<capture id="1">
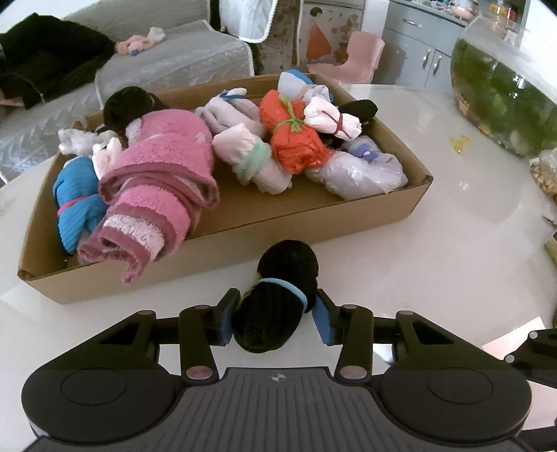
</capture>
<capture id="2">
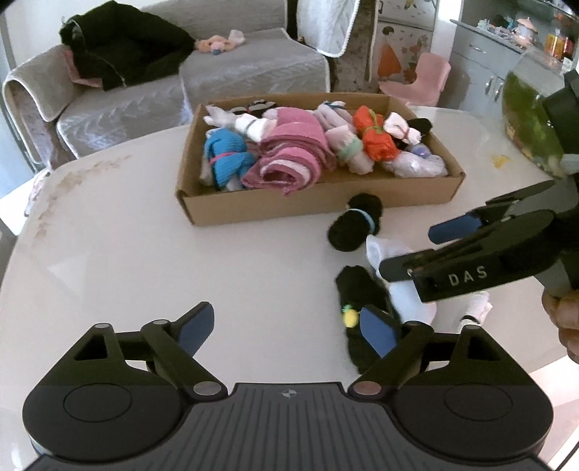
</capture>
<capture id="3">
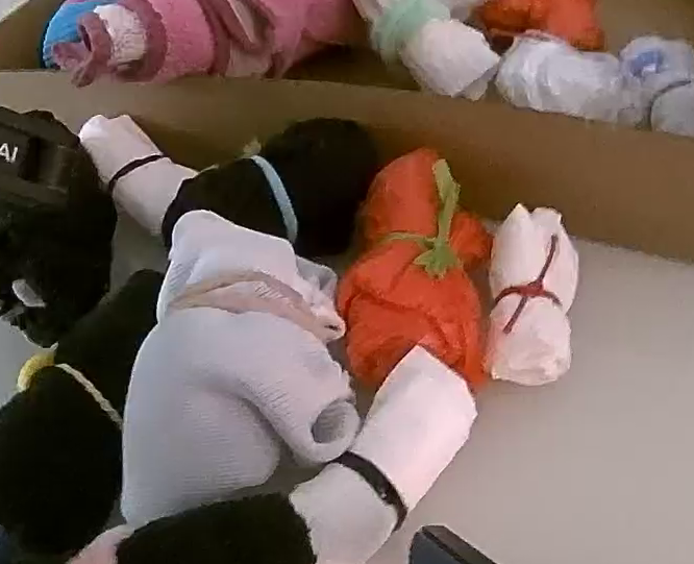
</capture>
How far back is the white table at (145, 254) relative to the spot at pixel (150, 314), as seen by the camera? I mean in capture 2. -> around 3.9 centimetres
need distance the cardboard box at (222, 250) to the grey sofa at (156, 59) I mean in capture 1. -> around 94.7 centimetres
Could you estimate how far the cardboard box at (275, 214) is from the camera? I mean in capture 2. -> around 28.0 centimetres
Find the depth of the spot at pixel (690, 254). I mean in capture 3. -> around 23.6 centimetres
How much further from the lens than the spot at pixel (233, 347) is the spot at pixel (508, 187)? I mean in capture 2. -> around 12.4 centimetres
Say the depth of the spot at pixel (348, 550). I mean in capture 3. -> around 16.1 centimetres
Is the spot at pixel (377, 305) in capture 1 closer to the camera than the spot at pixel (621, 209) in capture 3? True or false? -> true
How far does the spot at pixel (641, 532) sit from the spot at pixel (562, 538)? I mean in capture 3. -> around 2.1 centimetres
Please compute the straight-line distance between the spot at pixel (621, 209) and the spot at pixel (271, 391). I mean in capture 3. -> around 13.6 centimetres
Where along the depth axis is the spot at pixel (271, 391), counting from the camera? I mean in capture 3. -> around 16.4 centimetres
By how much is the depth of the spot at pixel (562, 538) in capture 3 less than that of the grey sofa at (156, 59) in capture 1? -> 52.9 centimetres
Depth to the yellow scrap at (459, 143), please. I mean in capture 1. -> around 30.5 centimetres
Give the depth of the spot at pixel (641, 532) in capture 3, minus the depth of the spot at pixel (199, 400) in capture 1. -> 12.4 centimetres
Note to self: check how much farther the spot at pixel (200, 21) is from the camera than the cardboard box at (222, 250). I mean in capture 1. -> around 76.0 centimetres
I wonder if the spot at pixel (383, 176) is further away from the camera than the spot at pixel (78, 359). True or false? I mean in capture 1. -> true
